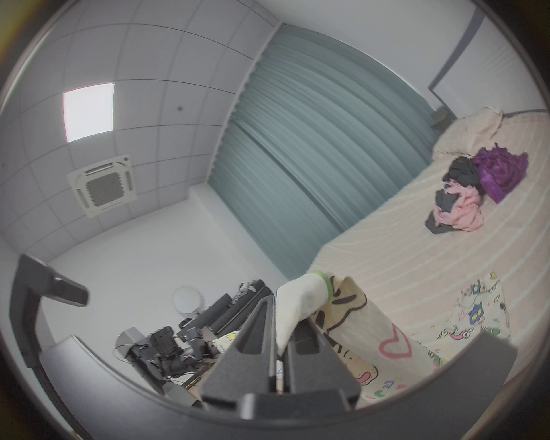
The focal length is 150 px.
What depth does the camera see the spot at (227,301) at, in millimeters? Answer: 2080 mm
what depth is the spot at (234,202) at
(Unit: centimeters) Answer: 291.7 cm
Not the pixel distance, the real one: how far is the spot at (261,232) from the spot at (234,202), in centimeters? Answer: 81.2 cm
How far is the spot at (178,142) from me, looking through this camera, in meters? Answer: 1.900 m
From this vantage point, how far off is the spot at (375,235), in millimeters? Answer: 881 mm
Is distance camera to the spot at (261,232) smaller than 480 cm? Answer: yes
